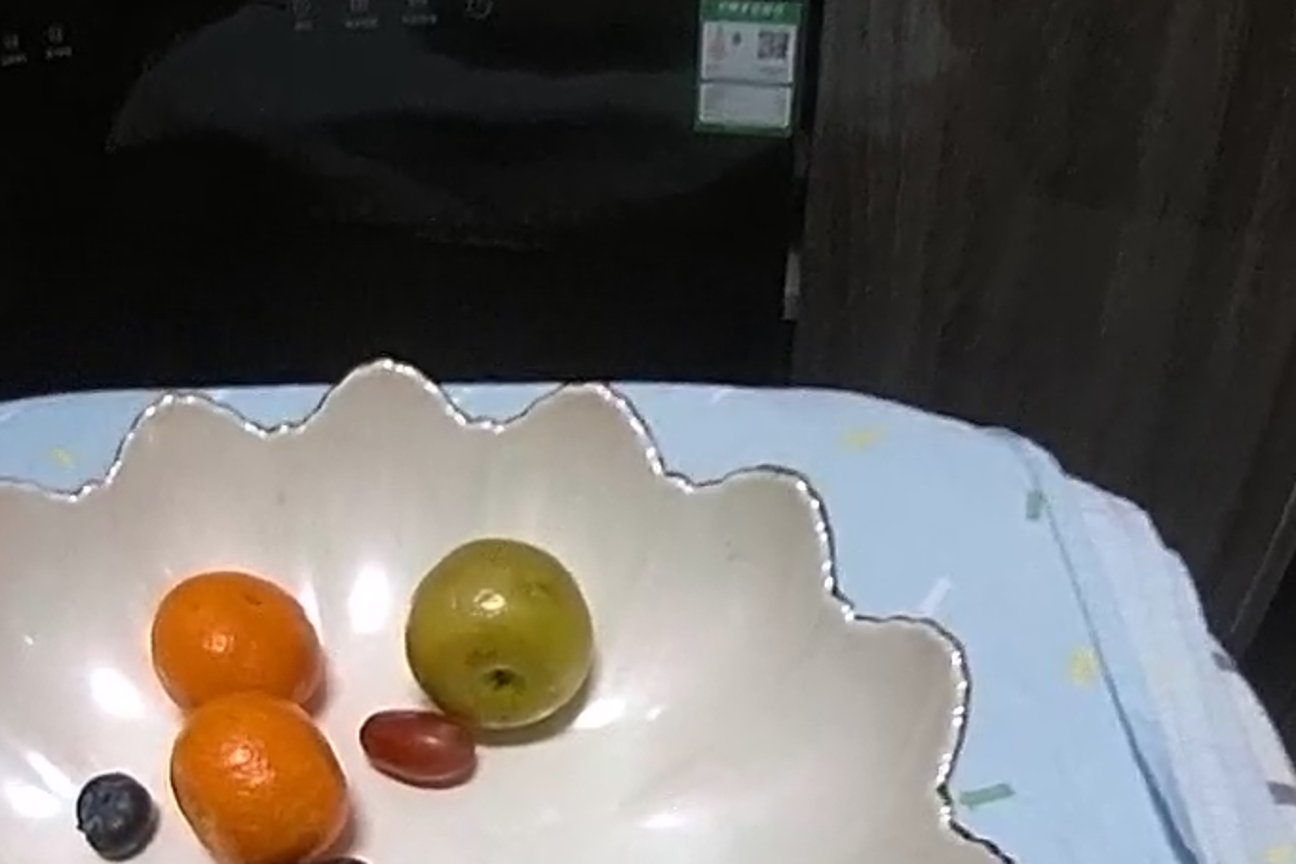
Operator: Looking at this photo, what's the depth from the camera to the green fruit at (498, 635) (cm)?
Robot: 28.3
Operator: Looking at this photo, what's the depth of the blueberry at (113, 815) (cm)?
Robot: 27.2
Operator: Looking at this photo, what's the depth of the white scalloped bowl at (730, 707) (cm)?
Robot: 29.1
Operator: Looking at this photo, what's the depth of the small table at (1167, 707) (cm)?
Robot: 31.5
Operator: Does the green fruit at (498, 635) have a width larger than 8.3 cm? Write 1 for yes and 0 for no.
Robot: 0
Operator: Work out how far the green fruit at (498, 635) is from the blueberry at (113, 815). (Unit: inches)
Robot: 4.4
